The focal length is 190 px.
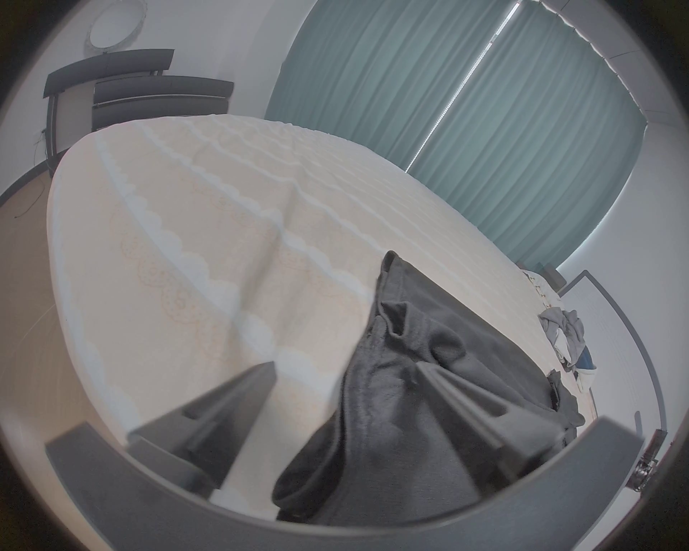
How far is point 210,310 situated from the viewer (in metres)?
0.084

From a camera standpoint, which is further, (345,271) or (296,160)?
(296,160)

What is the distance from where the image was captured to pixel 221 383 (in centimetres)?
6.7

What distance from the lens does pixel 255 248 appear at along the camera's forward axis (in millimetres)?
123

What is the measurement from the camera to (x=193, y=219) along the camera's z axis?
112 mm

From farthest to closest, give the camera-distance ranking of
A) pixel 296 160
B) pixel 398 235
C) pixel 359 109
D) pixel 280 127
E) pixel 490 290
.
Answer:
pixel 359 109 → pixel 280 127 → pixel 490 290 → pixel 296 160 → pixel 398 235

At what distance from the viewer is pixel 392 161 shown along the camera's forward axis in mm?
1415

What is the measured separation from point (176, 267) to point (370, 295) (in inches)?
5.36

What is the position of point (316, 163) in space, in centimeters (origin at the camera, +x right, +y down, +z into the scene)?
(-5.2, -21.9, 32.7)

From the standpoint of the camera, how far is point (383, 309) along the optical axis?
137 mm

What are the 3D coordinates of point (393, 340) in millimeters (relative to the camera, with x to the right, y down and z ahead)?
(34, 44, 120)

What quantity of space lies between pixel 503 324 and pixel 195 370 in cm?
38.7

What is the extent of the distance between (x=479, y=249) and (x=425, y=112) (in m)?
1.325

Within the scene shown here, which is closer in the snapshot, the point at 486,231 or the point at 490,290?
the point at 490,290

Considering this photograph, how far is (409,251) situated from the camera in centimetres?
24.4

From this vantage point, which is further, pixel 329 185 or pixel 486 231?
pixel 486 231

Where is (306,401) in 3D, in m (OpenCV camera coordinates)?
(-0.018, 0.061, 0.079)

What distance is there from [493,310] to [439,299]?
0.175 m

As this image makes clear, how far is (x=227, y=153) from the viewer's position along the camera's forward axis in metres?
0.204

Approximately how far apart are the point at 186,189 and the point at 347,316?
0.177 metres

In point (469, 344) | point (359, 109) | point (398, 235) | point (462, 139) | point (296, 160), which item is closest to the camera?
point (469, 344)

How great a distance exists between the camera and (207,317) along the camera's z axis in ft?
0.266

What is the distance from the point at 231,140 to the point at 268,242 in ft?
0.870
